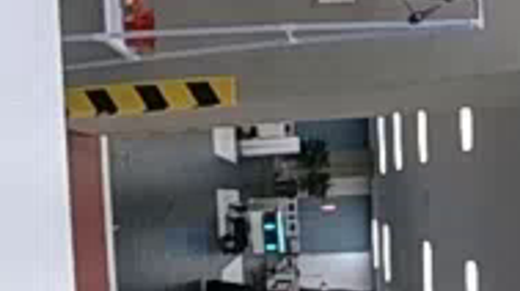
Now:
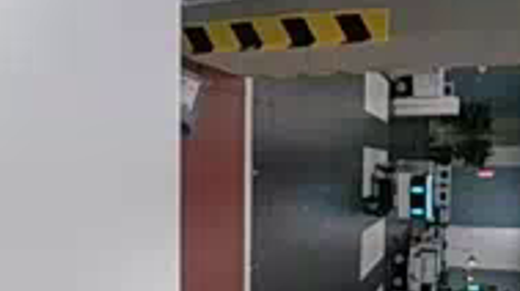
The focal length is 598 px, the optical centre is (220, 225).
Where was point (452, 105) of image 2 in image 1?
[293, 144]
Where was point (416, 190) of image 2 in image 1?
[268, 227]
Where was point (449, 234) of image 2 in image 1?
[301, 263]
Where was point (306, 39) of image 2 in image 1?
[160, 104]
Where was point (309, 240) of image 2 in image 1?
[173, 285]
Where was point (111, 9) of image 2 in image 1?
[10, 163]
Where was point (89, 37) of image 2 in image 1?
out of view
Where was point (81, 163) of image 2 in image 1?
out of view
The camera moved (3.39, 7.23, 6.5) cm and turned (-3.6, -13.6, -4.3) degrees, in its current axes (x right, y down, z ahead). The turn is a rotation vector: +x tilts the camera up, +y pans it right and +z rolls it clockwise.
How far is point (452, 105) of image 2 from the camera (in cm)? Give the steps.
Match in image 1: (293, 144)
Lens distortion: small
Corrected for the turn = (293, 144) rotated by (3.6, 13.6, 4.3) degrees = (454, 111)
Disparity in y = 111 - 105 = 6 px, too small to triangulate
Depth ≈ 835.7 cm
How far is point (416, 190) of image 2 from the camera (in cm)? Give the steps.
Match in image 1: (268, 227)
Lens distortion: small
Corrected for the turn = (268, 227) rotated by (3.6, 13.6, 4.3) degrees = (418, 198)
Disparity in y = 198 - 190 = 8 px, too small to triangulate
Depth ≈ 660.7 cm
